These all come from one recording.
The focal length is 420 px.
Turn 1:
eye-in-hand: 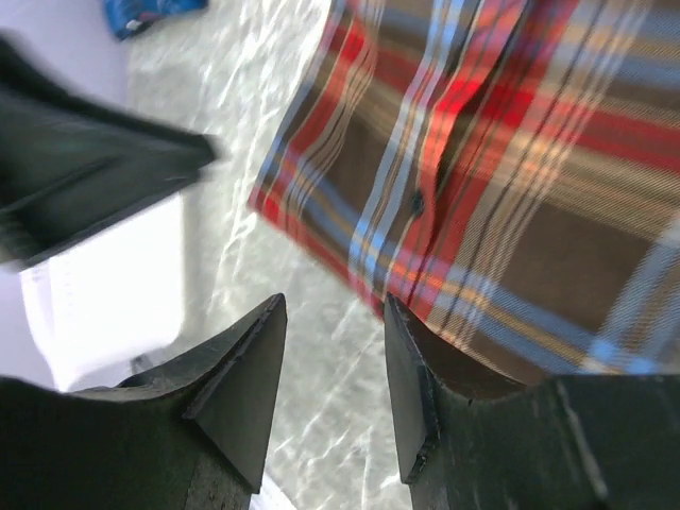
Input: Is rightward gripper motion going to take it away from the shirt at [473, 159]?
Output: No
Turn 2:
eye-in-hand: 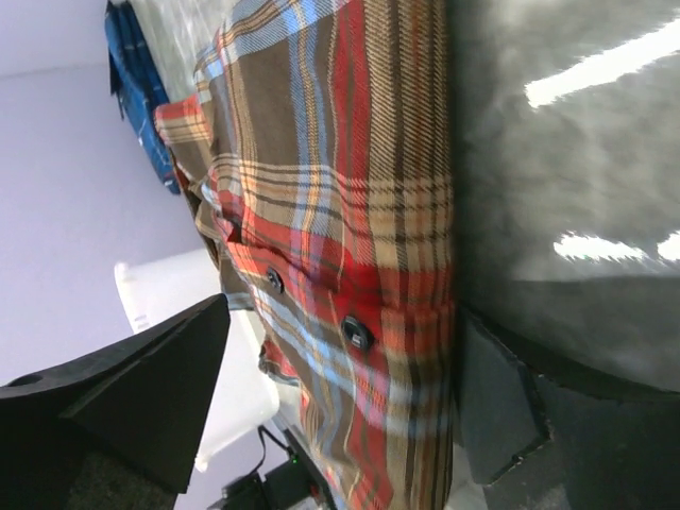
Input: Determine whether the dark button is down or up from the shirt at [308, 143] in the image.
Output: Down
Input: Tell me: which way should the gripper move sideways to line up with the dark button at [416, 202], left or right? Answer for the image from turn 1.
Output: Right
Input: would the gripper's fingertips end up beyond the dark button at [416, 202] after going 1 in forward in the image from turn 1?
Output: No
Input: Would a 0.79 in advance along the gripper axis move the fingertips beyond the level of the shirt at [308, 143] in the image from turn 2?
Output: No
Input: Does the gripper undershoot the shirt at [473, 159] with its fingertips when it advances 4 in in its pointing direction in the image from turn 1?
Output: No
